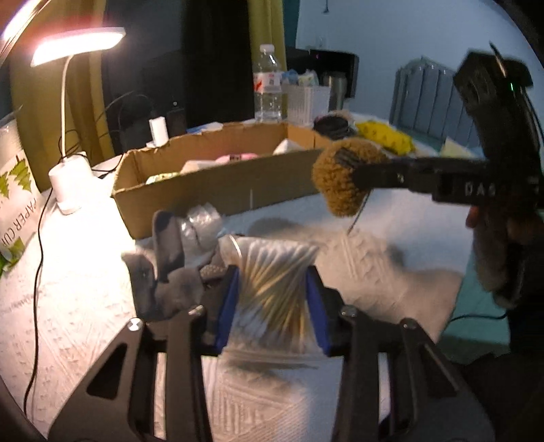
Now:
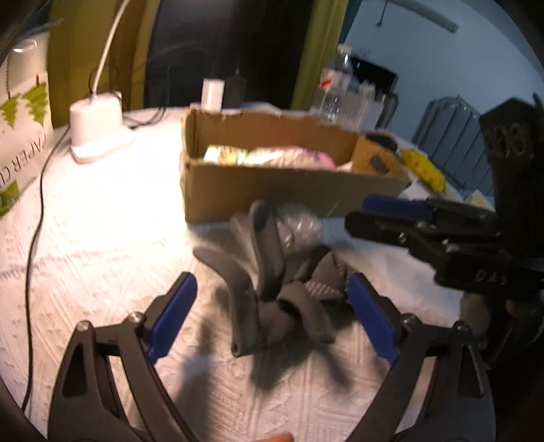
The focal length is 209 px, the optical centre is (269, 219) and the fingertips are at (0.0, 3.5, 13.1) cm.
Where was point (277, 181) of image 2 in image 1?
[184, 186]
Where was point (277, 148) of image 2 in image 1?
[209, 160]
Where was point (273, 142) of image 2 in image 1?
[204, 157]
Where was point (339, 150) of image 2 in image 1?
[270, 144]
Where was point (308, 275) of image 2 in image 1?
[210, 260]
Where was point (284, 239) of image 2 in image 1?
[185, 233]
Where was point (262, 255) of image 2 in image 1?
[160, 247]
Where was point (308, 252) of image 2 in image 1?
[215, 241]
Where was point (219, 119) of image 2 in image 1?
[153, 152]
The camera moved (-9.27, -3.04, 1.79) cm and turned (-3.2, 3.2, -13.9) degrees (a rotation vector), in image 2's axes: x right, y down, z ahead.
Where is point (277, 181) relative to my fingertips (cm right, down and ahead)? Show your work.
Match in image 1: (184, 186)
Lens distortion: too large to triangulate
Depth by eye ≈ 15.6 cm
Right of the camera = (x - centre x) × depth / focal length = (277 - 269) × 15.6 / 209 = 0.6 cm
Down from the camera = (y - centre y) × depth / focal length = (181 - 219) × 15.6 / 209 = -2.8 cm
Offset = (right, down, depth) - fingertips = (0.6, -2.8, 15.6) - (0.0, 3.5, 13.1) = (0.6, -6.3, 2.5) cm
If I closed now, would that point be between the fingertips? no
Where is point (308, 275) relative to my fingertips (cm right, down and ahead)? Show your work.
Match in image 1: (210, 260)
Lens distortion: small
Corrected for the turn = (210, 260) rotated by (3.2, -3.2, 13.9) degrees = (191, 232)
Shift in x = 191 - 308 = -117 px
Pixels from centre = 191 - 269 = -78 px
Depth = (focal length × move right - pixels from centre × move ahead) / shift = (209 × (-9.27) - (-78) × 1.79) / (-117) = (-1937.43 - (-139.62)) / (-117) = -1797.81 / (-117) = 15.4 cm
Right of the camera ≈ 3.0 cm
Down from the camera ≈ 4.3 cm
Offset = (right, down, depth) - fingertips = (3.0, 4.3, 15.4) - (0.0, 3.5, 13.1) = (3.0, 0.8, 2.3) cm
If I closed now, would that point be between the fingertips? no
